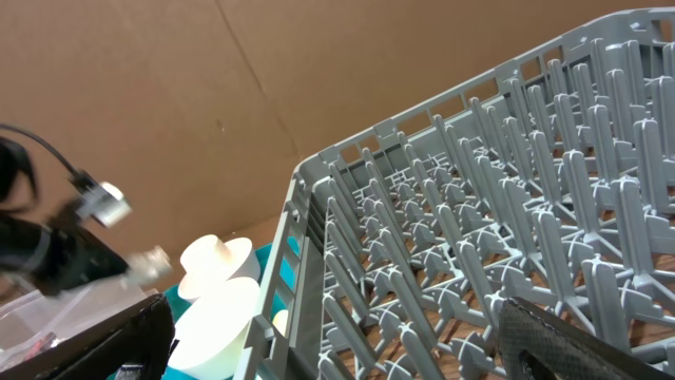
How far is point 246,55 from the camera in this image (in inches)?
21.65

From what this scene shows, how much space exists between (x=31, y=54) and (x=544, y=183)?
793 millimetres

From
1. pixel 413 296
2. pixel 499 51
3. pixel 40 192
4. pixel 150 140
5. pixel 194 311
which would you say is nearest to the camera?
pixel 413 296

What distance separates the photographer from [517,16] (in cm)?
49.9

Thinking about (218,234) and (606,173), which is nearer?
(606,173)

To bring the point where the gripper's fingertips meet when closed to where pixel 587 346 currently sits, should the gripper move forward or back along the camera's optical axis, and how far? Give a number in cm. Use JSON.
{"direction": "back", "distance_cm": 3.0}

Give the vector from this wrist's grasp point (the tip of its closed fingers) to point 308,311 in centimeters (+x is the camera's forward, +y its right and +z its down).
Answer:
(24.0, -2.5, 8.6)

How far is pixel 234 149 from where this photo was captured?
635mm

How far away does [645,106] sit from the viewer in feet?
1.215

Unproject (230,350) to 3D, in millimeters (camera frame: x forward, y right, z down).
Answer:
(340, -104, 162)

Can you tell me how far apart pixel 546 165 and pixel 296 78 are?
0.389 meters

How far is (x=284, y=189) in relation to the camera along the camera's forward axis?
2.201 ft

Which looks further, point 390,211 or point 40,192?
point 40,192

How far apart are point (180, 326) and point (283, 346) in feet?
0.644

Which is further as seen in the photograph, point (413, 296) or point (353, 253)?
point (353, 253)

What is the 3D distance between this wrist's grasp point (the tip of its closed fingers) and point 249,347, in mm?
169

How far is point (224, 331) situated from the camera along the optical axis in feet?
1.160

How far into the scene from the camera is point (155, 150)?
25.52 inches

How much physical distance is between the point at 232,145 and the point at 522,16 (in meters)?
0.513

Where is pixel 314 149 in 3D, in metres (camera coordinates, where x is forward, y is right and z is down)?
(0.624, -0.036, -0.071)

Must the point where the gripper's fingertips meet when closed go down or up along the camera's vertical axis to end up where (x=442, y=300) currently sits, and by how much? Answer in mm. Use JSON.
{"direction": "down", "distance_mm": 58}

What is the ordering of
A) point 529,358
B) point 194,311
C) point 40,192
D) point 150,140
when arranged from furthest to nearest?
point 40,192
point 150,140
point 194,311
point 529,358

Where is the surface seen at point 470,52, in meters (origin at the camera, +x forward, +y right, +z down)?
(0.526, 0.211, -0.211)

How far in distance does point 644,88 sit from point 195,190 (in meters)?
0.706

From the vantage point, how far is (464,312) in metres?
0.280

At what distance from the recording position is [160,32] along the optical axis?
1.776ft

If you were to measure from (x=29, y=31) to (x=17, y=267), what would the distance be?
1.415 feet
